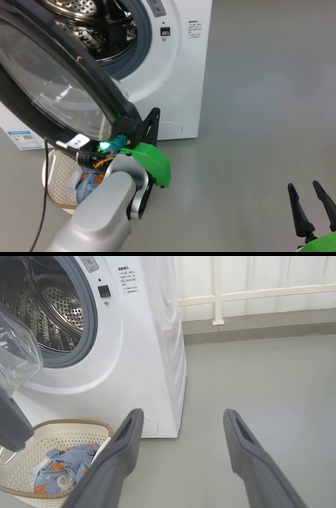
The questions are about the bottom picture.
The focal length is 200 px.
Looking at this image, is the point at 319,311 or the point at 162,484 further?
the point at 319,311

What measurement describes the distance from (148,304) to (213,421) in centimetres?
44.6

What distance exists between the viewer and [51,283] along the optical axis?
26.80 inches

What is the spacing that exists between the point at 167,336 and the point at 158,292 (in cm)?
11.2

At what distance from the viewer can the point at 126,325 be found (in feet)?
1.403

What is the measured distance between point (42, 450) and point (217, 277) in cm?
108.3

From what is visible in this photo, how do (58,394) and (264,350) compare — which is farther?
(264,350)

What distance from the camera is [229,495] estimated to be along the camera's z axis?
0.476m

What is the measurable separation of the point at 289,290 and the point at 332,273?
23.5 cm

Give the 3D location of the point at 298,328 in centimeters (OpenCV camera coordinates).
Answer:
(72.1, -29.4, 108.5)

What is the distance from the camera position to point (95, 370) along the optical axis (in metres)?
0.531

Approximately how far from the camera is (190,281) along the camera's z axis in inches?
43.97

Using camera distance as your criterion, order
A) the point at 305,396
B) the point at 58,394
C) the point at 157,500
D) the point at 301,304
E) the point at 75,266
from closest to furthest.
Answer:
the point at 75,266, the point at 157,500, the point at 58,394, the point at 305,396, the point at 301,304

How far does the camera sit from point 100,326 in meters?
0.458

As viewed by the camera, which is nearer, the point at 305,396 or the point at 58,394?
the point at 58,394

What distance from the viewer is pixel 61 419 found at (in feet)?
2.114

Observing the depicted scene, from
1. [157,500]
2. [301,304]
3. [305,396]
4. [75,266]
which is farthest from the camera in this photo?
[301,304]

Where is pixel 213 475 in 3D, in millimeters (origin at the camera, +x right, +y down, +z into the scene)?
(118, 244, 525)

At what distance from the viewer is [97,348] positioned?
0.495m

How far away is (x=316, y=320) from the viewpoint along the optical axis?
1059 millimetres

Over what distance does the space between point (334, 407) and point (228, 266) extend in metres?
0.843

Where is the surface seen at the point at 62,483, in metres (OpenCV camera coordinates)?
(-0.264, 0.253, 0.514)

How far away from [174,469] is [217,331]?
2.760 ft
